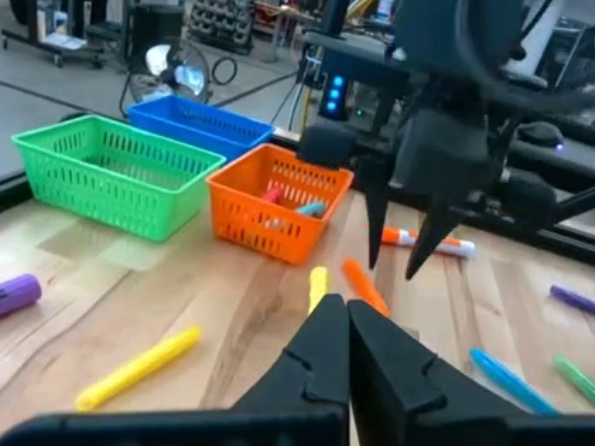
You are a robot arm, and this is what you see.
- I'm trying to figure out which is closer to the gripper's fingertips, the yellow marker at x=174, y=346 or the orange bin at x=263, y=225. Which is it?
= yellow marker
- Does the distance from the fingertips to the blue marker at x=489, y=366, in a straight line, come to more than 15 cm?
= Yes.
